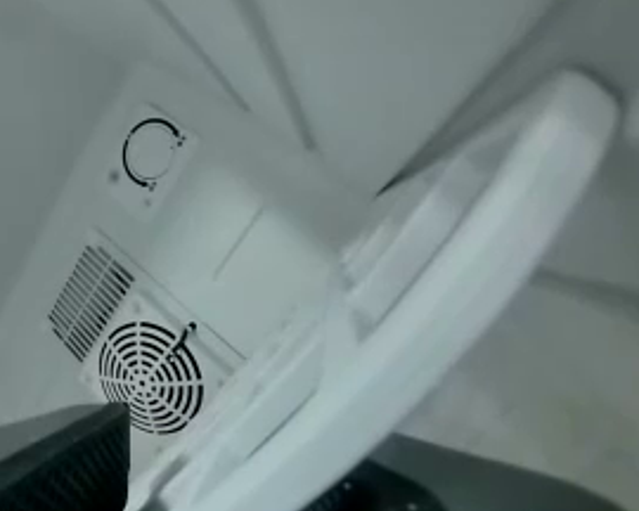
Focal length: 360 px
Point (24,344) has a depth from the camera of 0.215 m.
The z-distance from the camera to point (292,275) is 0.222 m.
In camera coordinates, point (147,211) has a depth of 0.214 m.
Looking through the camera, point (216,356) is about 0.223 m away.
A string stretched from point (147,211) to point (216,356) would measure 0.107 m.
